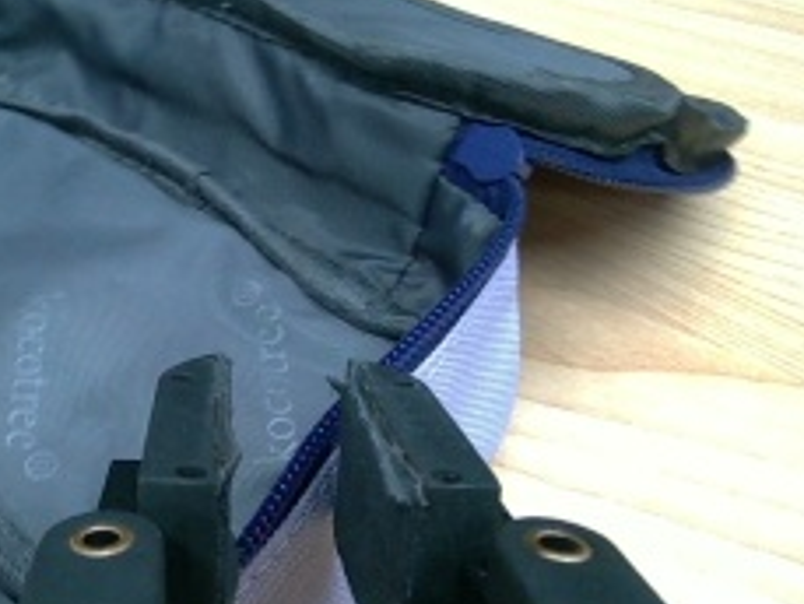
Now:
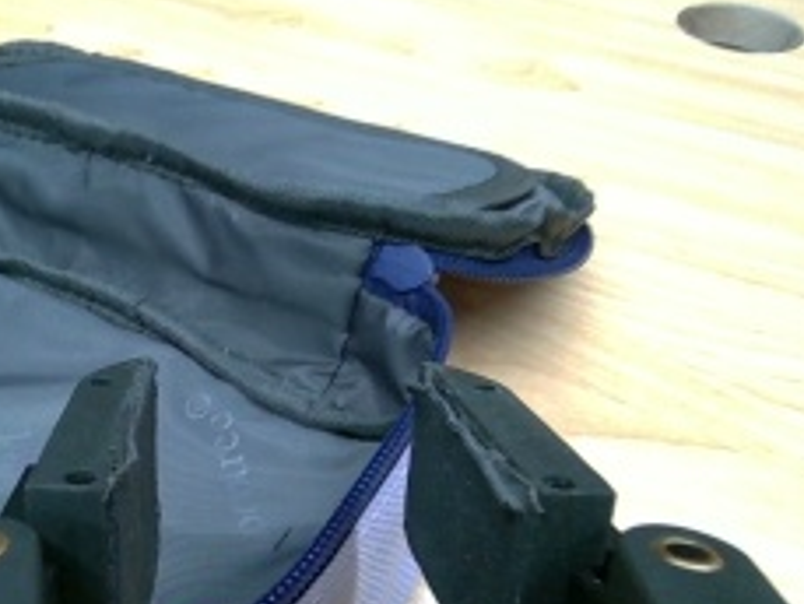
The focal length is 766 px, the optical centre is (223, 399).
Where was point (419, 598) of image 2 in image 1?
hidden
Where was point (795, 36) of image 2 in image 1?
out of view
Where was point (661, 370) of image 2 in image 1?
[748, 299]
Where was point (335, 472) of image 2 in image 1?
hidden
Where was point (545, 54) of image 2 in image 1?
out of view
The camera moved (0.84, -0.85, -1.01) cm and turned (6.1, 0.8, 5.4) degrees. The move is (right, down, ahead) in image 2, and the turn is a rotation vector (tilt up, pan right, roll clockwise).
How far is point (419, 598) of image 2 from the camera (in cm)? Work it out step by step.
Same point in image 1: hidden, so can't triangulate
Depth by eye ≈ 15.4 cm
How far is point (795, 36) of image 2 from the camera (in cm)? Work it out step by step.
Same point in image 1: out of view, so can't triangulate
Depth by eye ≈ 31.8 cm
